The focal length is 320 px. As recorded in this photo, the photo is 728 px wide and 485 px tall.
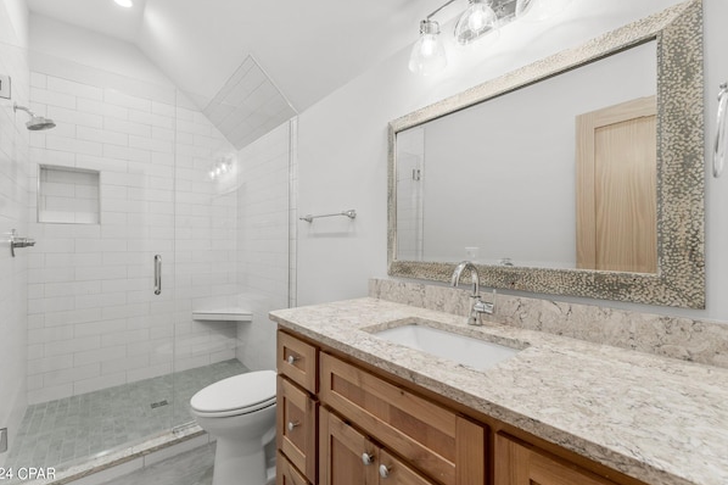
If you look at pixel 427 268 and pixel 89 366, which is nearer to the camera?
pixel 427 268

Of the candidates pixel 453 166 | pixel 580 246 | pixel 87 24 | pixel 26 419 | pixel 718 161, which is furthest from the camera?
pixel 87 24

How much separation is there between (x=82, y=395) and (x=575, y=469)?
296 centimetres

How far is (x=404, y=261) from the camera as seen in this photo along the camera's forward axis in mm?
1555

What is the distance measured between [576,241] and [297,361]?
3.35 ft

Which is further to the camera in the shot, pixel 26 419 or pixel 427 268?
pixel 26 419

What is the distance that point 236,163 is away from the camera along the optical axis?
110 inches

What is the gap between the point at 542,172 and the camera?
1127mm

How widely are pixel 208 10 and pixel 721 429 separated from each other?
2.83 meters

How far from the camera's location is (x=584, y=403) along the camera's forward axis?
0.60 m

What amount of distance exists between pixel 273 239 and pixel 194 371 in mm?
1214

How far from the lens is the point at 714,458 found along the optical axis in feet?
1.48

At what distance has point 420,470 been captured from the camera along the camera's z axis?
76 centimetres

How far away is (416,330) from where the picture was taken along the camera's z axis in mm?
1269

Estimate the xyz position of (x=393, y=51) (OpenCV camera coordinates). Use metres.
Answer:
(0.15, -0.94, 1.58)

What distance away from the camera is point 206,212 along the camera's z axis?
8.90 feet

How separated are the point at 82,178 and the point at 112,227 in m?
0.39

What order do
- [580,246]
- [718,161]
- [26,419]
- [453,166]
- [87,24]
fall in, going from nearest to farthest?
1. [718,161]
2. [580,246]
3. [453,166]
4. [26,419]
5. [87,24]

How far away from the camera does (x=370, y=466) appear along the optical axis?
872 millimetres

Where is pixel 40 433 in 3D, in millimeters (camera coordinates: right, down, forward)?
(-1875, 1103, 1857)

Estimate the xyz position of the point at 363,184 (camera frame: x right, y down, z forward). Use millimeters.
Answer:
(-6, -321, 1784)

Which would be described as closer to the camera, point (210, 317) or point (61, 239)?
point (61, 239)

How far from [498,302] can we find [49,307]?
2.81 m
